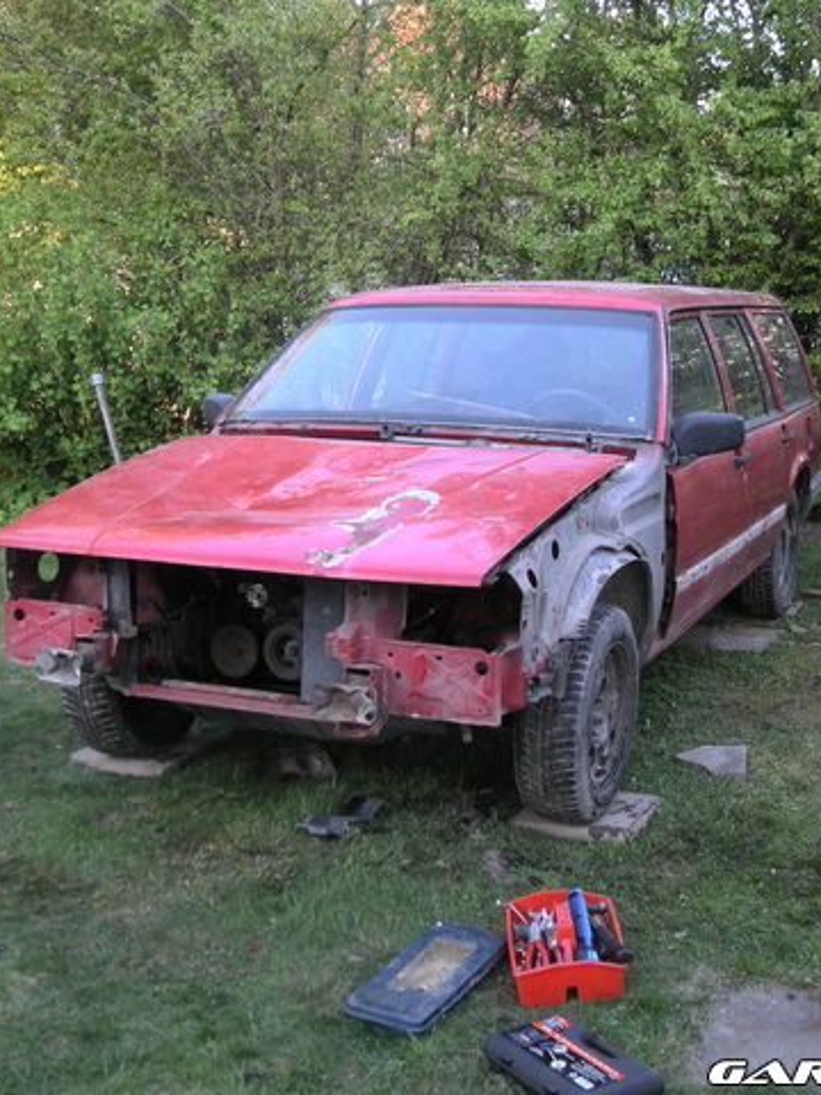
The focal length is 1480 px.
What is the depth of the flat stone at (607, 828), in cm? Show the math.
Opposite edges: (513, 826), (661, 799)
True size ≈ 43.0 cm
Size in pixels = √((661 − 513)² + (826 − 799)²) = 150 px
Depth = focal length × true size / size in pixels = 1480 × 43.0 / 150 = 424.3 cm
